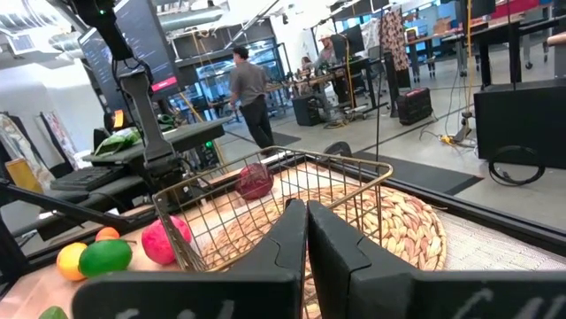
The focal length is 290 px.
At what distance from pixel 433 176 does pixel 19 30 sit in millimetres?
5591

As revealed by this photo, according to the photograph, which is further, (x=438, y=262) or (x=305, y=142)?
(x=305, y=142)

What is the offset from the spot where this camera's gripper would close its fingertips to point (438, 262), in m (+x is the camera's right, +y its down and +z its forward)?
(0.170, 0.096, 0.215)

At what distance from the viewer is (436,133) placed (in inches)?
126.33

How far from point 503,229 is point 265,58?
579.7 centimetres

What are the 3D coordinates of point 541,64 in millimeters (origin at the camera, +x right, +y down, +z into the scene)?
(3605, -1350, 3905)

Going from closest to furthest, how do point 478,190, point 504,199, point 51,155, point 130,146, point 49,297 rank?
1. point 49,297
2. point 130,146
3. point 504,199
4. point 478,190
5. point 51,155

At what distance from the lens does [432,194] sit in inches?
17.98

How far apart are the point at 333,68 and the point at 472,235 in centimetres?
461.2

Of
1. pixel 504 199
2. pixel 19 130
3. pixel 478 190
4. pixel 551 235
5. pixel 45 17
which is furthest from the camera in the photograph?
pixel 19 130

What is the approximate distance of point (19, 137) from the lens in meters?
4.84

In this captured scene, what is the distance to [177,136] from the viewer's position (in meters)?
1.09

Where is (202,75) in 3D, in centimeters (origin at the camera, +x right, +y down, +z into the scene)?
(-149.1, -164.6, 543.4)

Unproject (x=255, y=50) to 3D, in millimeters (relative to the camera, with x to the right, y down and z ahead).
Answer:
(-499, -2216, 5641)

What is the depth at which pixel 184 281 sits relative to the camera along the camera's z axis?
3.4 centimetres

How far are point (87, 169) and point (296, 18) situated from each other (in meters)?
5.30

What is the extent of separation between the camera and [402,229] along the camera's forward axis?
393mm

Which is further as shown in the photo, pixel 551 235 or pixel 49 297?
pixel 49 297

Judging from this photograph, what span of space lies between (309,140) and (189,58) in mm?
2775

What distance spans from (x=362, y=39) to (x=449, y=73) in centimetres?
189.7

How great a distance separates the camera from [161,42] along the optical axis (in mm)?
997

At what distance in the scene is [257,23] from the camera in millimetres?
5560

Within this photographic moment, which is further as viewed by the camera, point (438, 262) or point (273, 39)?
point (273, 39)

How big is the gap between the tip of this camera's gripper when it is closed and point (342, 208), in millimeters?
405

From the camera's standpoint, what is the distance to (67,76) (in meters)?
5.30

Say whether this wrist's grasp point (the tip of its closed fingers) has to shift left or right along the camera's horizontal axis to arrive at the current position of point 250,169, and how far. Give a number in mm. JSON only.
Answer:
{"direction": "left", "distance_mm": 79}

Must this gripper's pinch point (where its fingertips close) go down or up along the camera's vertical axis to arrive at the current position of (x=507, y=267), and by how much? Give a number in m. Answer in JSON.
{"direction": "down", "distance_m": 0.094}
